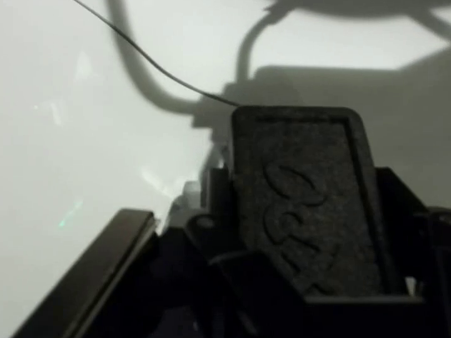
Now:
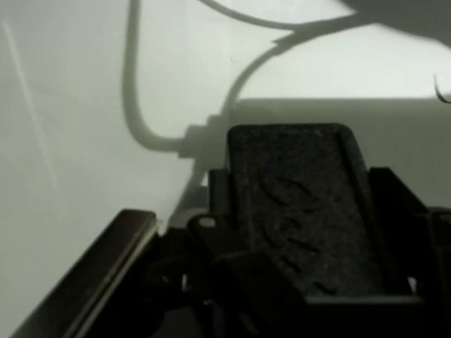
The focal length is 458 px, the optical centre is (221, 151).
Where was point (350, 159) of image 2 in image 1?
moved
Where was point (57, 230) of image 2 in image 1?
out of view
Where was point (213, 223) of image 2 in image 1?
on the gripper
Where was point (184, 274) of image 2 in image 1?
on the gripper
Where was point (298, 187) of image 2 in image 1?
moved
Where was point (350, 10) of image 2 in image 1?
out of view
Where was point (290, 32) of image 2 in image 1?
out of view
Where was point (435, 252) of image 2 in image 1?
on the gripper
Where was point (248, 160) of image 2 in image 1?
moved
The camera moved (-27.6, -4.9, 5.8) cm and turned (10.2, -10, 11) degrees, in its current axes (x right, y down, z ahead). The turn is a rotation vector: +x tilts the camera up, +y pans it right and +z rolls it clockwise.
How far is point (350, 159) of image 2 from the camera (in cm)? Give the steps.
Match in image 1: it moved, so can't triangulate
Depth by eye: about 16.0 cm
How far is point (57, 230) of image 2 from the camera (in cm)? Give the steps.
Match in image 1: out of view, so can't triangulate
Depth by eye: about 19.4 cm
